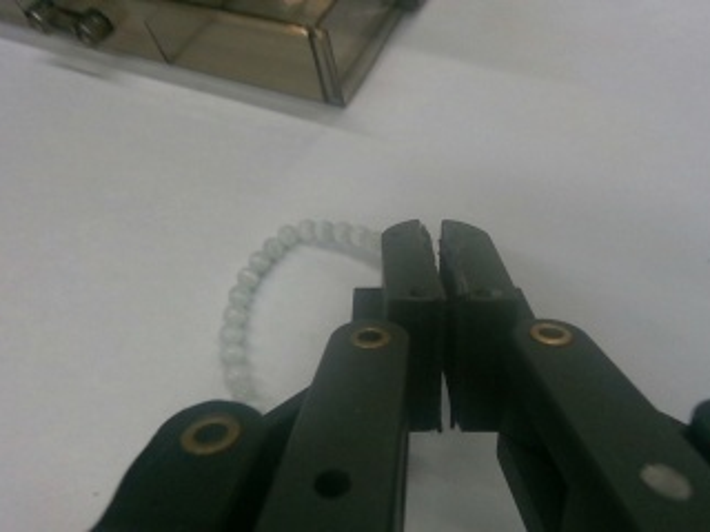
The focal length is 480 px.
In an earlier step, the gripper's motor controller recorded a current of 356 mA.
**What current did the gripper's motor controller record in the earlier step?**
356 mA

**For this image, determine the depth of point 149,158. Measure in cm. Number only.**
17.3

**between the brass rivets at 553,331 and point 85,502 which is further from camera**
point 85,502

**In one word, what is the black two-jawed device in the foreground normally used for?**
Gripping

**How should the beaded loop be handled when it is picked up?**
It should be gripped gently and lifted slowly so that the strand does not snap.

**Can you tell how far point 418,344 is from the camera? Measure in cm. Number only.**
8.3

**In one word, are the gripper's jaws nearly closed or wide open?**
Closed

